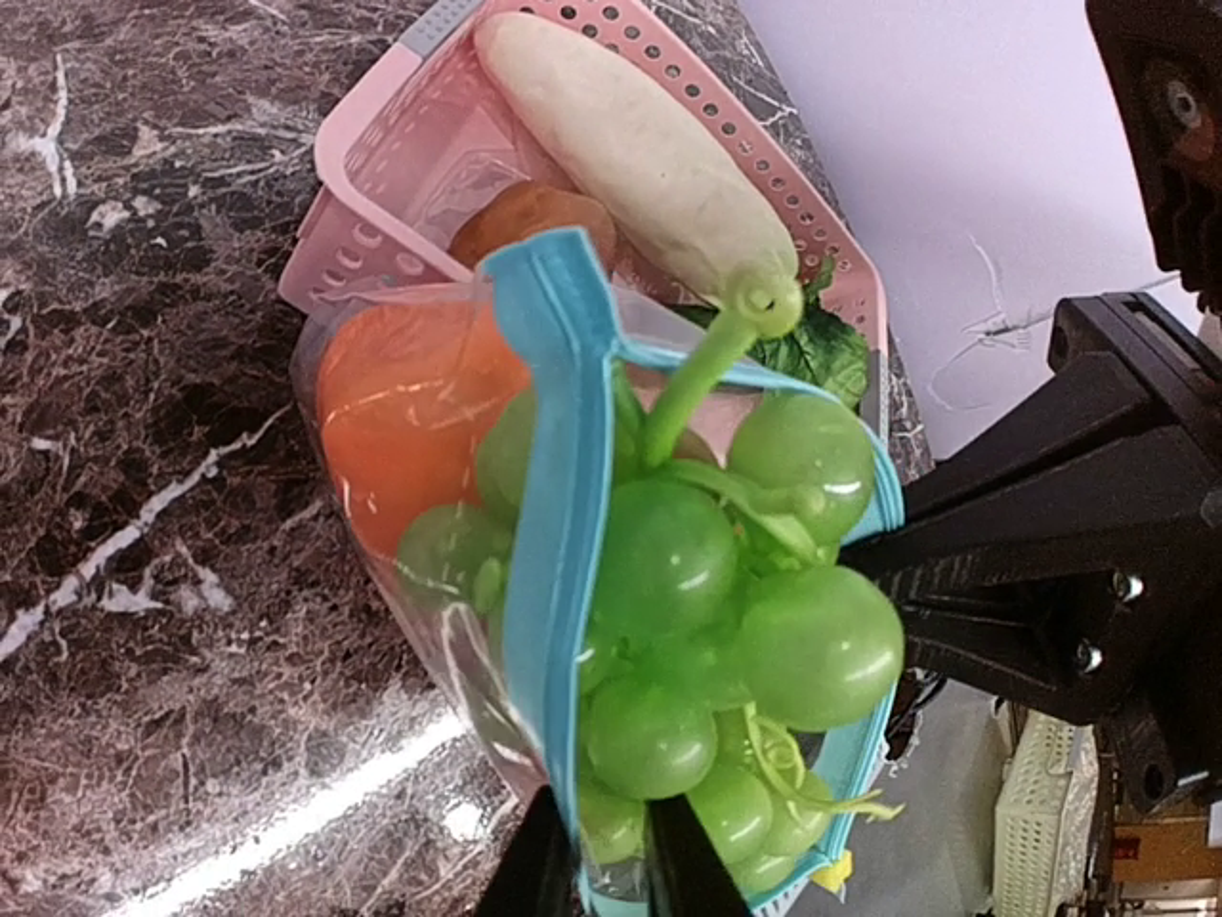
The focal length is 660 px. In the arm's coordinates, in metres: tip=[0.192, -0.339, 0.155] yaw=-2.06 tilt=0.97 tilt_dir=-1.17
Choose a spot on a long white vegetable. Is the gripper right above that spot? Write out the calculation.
Long white vegetable: at (631, 144)
Spot straight below the gripper: (317, 713)
Gap right in the picture ≈ 0.087 m
Gap up in the picture ≈ 0.232 m
Picture right, in the arm's axes = (cos(yaw), sin(yaw)) = (cos(-2.06), sin(-2.06)) = (-0.470, -0.883)
Picture up, in the arm's axes = (-sin(yaw), cos(yaw)) = (0.883, -0.470)
Move = gap right × picture right + gap up × picture up = 0.087 × (-0.470, -0.883) + 0.232 × (0.883, -0.470) = (0.164, -0.186) m
Goal = tip + move = (0.192, -0.339) + (0.164, -0.186) = (0.356, -0.525) m
Length of the move = √(0.164² + (-0.186)²) = 0.248 m
Lined up (within 0.02 m)? 0.248 ≥ 0.02, so no
